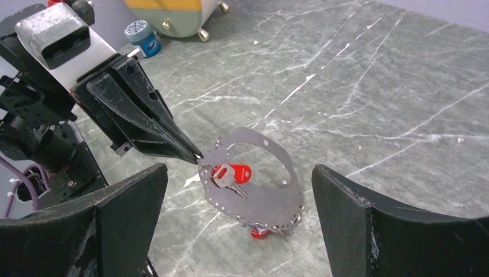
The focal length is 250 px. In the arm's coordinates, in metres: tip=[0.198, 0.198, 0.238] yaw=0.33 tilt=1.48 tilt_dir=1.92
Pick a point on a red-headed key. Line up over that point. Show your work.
Red-headed key: pixel (241, 168)
Going straight down, the gripper lands at: (282, 247)
Gap right in the picture ≈ -0.030 m
Gap up in the picture ≈ 0.066 m
Picture right, in the arm's axes = (cos(yaw), sin(yaw)) = (cos(0.33), sin(0.33)) = (0.946, 0.324)
Picture up, in the arm's axes = (-sin(yaw), cos(yaw)) = (-0.324, 0.946)
Move = gap right × picture right + gap up × picture up = -0.030 × (0.946, 0.324) + 0.066 × (-0.324, 0.946) = (-0.050, 0.053) m
Goal = tip + move = (0.198, 0.198) + (-0.050, 0.053) = (0.148, 0.251) m
Distance to move = √((-0.050)² + 0.053²) = 0.073 m
Lined up to begin with (within 0.02 m)? 0.073 ≥ 0.02, so no
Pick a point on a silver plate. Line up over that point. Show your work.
Silver plate: pixel (269, 210)
Going straight down, the gripper lands at: (282, 247)
Gap right in the picture ≈ -0.009 m
Gap up in the picture ≈ 0.035 m
Picture right, in the arm's axes = (cos(yaw), sin(yaw)) = (cos(0.33), sin(0.33)) = (0.946, 0.324)
Picture up, in the arm's axes = (-sin(yaw), cos(yaw)) = (-0.324, 0.946)
Move = gap right × picture right + gap up × picture up = -0.009 × (0.946, 0.324) + 0.035 × (-0.324, 0.946) = (-0.020, 0.030) m
Goal = tip + move = (0.198, 0.198) + (-0.020, 0.030) = (0.178, 0.228) m
Distance to move = √((-0.020)² + 0.030²) = 0.036 m
Lined up to begin with (within 0.02 m)? 0.036 ≥ 0.02, so no
